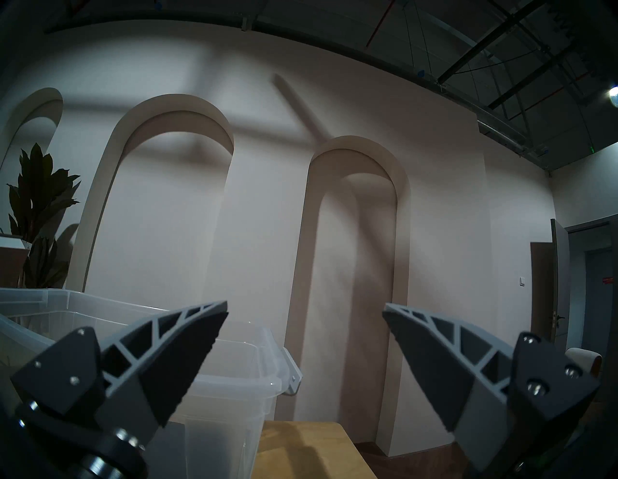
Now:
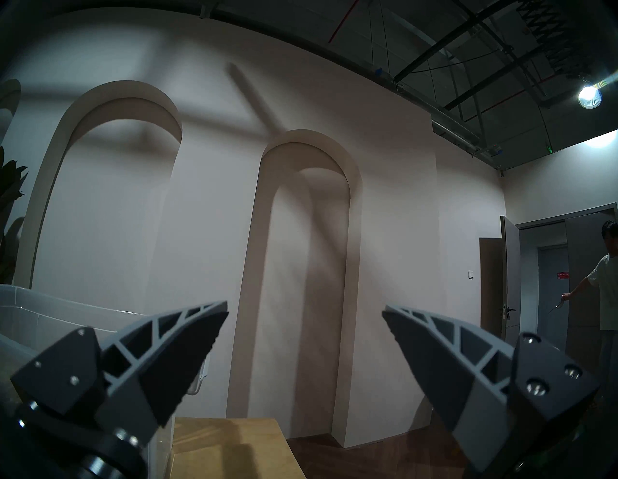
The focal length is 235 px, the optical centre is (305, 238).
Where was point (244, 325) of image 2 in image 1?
[293, 329]
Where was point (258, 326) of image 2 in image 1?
[306, 330]
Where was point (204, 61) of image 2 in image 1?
[250, 74]
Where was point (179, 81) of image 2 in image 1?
[228, 94]
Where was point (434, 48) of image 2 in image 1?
[475, 49]
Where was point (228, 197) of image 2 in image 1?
[278, 205]
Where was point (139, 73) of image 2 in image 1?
[188, 87]
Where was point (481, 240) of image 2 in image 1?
[532, 244]
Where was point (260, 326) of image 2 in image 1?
[308, 330]
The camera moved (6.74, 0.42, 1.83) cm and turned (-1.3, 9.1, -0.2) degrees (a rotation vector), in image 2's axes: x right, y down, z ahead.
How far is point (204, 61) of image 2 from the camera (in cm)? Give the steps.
Match in image 1: (250, 74)
Lens distortion: too large to triangulate
Estimated depth: about 144.2 cm
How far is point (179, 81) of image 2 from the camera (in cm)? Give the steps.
Match in image 1: (228, 94)
Lens distortion: too large to triangulate
Estimated depth: about 135.8 cm
